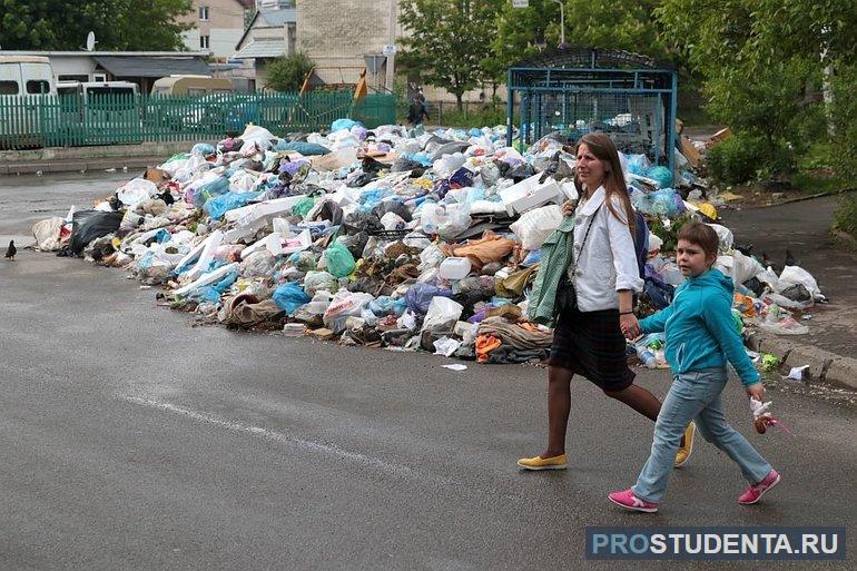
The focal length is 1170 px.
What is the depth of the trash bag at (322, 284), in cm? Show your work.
Opposite edges: (302, 284), (337, 284)
Real size ≈ 32.9 cm
Size in pixels = 337 - 302 = 35 px
Distance = focal length × real size / size in pixels = 1170 × 32.9 / 35 = 1099.8 cm
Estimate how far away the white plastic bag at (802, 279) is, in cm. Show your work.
Opposite edges: (777, 279), (820, 290)
Real size ≈ 38.7 cm
Size in pixels = √((820 - 777)² + (290 - 279)²) = 44 px
Distance = focal length × real size / size in pixels = 1170 × 38.7 / 44 = 1029.1 cm
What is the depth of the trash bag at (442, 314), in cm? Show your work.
Opposite edges: (425, 314), (462, 314)
Real size ≈ 29.9 cm
Size in pixels = 462 - 425 = 37 px
Distance = focal length × real size / size in pixels = 1170 × 29.9 / 37 = 945.5 cm
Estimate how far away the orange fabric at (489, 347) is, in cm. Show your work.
Opposite edges: (485, 334), (485, 363)
Real size ≈ 22.4 cm
Size in pixels = 363 - 334 = 29 px
Distance = focal length × real size / size in pixels = 1170 × 22.4 / 29 = 903.7 cm
